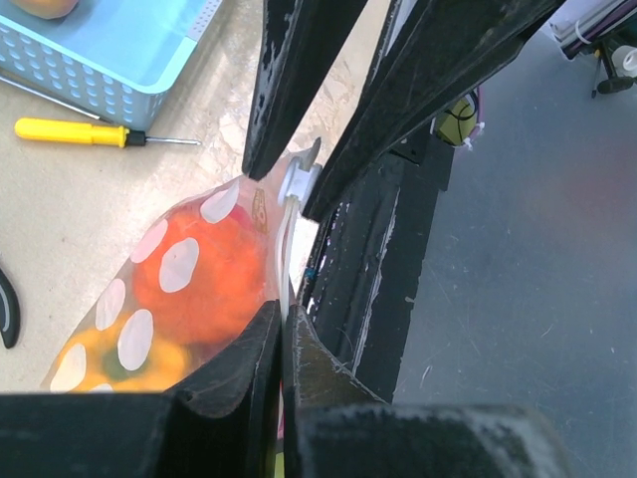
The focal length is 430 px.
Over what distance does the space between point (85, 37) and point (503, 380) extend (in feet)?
1.80

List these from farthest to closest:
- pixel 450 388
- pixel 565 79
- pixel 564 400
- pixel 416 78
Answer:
pixel 565 79 → pixel 564 400 → pixel 450 388 → pixel 416 78

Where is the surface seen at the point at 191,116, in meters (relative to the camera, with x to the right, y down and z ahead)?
(-0.124, -0.119, 0.414)

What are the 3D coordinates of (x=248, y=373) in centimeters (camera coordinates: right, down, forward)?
(-1.4, 2.7, 8.5)

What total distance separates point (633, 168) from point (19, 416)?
33.79 inches

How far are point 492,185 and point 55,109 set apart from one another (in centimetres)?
48.7

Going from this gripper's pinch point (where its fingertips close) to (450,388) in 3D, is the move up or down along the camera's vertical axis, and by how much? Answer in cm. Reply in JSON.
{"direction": "down", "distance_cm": 13.0}

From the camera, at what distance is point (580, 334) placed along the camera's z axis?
21.58 inches

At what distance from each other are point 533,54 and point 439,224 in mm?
371

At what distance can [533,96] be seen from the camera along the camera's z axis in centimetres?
63.8

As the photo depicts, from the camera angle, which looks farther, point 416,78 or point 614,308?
point 614,308

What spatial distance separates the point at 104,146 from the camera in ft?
1.22

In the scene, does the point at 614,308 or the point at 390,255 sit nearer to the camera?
the point at 390,255

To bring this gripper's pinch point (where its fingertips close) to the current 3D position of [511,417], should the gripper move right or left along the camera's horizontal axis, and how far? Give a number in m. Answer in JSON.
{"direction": "right", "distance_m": 0.026}

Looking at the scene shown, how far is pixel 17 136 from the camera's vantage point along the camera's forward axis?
34.4cm

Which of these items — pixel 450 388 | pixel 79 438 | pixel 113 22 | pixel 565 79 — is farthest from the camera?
pixel 565 79

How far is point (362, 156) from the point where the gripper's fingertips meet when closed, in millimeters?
67

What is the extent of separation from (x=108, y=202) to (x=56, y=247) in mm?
55

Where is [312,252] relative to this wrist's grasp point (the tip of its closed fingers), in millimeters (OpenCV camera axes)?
(5, -12, 282)

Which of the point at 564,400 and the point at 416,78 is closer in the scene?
the point at 416,78

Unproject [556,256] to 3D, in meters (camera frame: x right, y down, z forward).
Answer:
(0.311, 0.023, 0.567)

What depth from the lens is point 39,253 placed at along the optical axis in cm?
32.9

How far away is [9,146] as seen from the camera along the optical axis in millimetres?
339

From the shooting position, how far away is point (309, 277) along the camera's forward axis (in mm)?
421

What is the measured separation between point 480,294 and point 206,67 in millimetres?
388

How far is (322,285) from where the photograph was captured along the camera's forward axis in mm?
422

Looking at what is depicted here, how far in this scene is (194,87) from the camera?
42.3 cm
